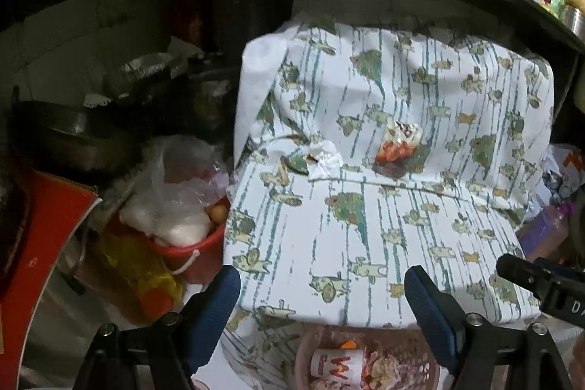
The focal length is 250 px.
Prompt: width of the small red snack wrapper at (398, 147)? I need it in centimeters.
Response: 6.5 cm

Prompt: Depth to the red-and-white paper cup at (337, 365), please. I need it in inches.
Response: 14.9 in

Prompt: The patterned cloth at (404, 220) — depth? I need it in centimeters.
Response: 40.7 cm

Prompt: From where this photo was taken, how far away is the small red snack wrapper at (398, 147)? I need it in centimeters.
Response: 44.5 cm

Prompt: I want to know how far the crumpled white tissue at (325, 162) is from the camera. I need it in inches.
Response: 17.1 in

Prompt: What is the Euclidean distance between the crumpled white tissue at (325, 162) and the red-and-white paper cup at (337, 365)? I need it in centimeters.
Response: 37.2 cm

